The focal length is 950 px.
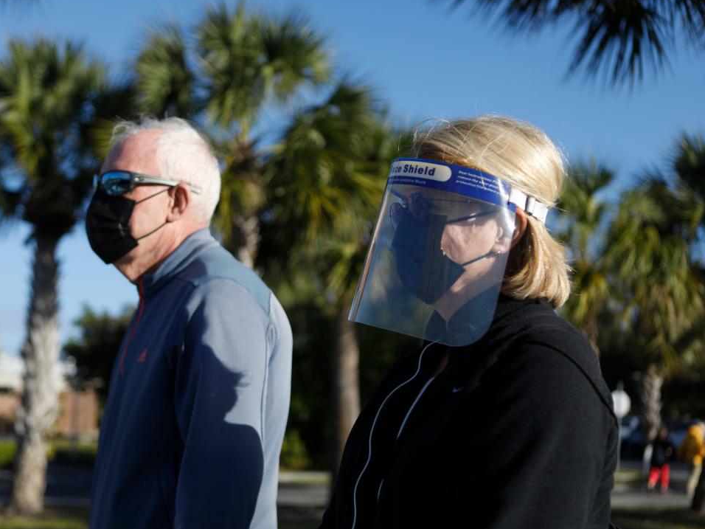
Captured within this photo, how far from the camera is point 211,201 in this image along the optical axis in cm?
292

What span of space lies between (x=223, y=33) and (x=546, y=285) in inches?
443

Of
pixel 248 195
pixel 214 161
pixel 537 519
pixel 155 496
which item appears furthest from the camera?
pixel 248 195

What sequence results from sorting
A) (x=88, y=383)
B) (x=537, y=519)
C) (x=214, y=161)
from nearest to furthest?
(x=537, y=519)
(x=214, y=161)
(x=88, y=383)

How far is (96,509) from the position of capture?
2397 millimetres

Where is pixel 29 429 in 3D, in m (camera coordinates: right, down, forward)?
(-4.31, 2.21, 12.52)

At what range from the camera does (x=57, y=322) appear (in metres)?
12.9

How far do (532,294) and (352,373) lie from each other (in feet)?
39.6

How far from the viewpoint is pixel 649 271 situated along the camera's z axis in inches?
542

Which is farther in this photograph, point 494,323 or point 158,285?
point 158,285

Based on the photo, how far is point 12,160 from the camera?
1303 cm

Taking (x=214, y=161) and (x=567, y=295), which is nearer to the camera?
(x=567, y=295)

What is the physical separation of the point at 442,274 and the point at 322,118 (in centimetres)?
1077

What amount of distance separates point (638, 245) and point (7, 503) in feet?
30.8

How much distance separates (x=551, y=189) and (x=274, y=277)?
47.1 feet

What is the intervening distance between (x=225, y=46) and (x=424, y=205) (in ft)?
36.3

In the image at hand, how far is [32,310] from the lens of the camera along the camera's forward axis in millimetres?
12776

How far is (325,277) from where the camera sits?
13915mm

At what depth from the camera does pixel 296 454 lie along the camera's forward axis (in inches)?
1101

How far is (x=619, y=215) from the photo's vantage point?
13.8 m

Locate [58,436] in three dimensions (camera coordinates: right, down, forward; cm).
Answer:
(-1655, 968, 5282)

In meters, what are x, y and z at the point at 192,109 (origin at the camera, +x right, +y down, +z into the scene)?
(-2.08, -2.02, 12.29)

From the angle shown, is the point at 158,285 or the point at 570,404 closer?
the point at 570,404
